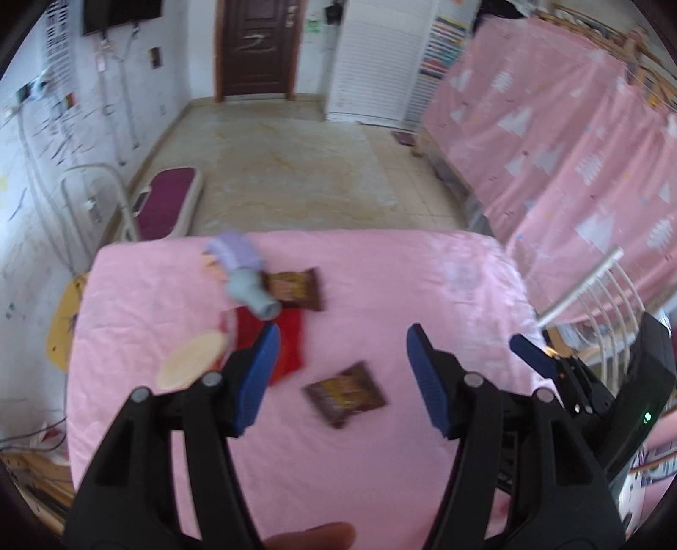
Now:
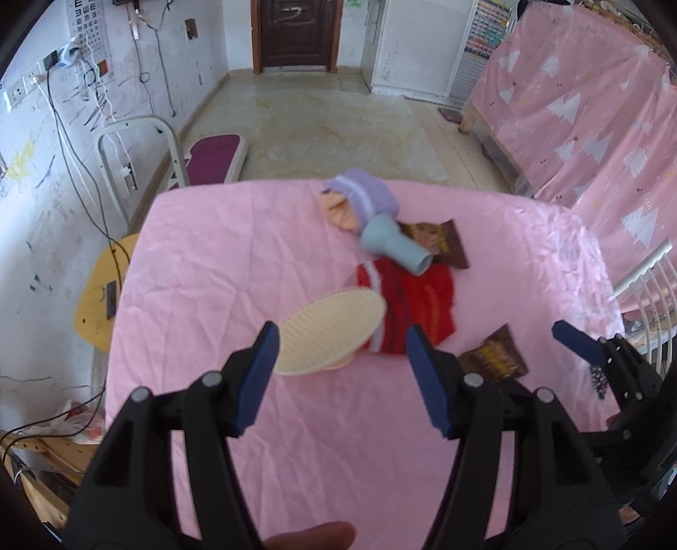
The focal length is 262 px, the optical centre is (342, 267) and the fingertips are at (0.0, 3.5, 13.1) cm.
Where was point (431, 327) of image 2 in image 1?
[275, 363]
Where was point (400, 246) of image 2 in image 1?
[252, 296]
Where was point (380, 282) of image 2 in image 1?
[235, 326]
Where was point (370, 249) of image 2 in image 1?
[234, 298]
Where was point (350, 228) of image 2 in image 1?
[224, 280]
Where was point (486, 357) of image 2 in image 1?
[327, 390]
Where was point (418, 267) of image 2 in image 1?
[263, 313]
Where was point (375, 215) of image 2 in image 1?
[237, 271]
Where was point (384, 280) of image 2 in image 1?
[238, 324]
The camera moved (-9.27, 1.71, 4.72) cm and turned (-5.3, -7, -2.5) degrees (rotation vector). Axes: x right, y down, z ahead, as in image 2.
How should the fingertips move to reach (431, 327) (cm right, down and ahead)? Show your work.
Match in image 1: (275, 363)
Lens distortion: too large to triangulate
Estimated depth ≈ 16.6 cm
Right of the camera ≈ 6.0 cm
Down from the camera ≈ 4.1 cm
Offset = (right, down, depth) - fingertips = (6.0, 4.1, 16.6) - (0.0, 3.5, 13.1) = (6.0, 0.6, 3.5) cm
Is that point where the fingertips would close? no
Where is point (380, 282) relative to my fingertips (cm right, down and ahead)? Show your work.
Match in image 1: (235, 326)
Lens distortion: too large to triangulate
Estimated depth ≈ 17.3 cm
Right of the camera = (x - centre x) × depth / focal length = (380 - 342) × 17.3 / 262 = 2.5 cm
Down from the camera = (y - centre y) × depth / focal length = (282 - 267) × 17.3 / 262 = 1.0 cm
Offset = (right, down, depth) - fingertips = (2.5, 1.0, 17.3) - (0.0, 3.5, 13.1) = (2.5, -2.5, 4.2) cm
Is that point where the fingertips would close? no
